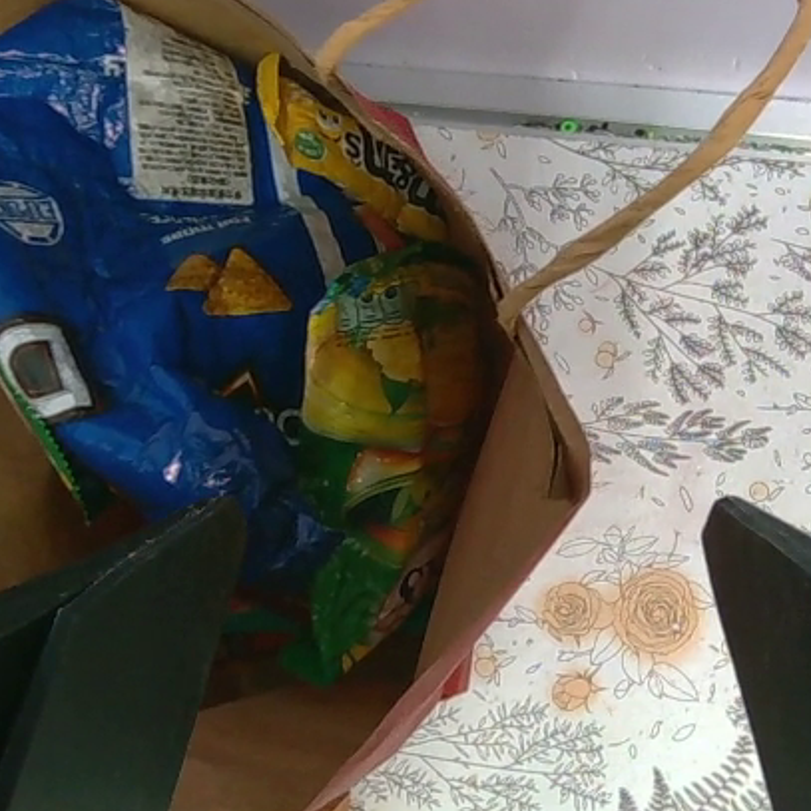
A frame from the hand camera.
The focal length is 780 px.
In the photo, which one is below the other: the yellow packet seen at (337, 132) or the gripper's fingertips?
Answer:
the gripper's fingertips
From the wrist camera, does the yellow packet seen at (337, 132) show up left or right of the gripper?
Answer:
left
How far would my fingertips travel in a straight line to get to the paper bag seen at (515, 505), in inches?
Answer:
1.5 in
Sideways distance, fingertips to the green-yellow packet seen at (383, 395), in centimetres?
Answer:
left: 3.1 cm
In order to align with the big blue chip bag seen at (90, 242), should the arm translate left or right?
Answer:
left
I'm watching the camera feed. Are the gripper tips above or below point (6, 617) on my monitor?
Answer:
above
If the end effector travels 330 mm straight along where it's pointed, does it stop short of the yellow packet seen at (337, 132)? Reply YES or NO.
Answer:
NO
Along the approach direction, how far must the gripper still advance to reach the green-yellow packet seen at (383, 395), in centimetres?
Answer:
8.4 cm
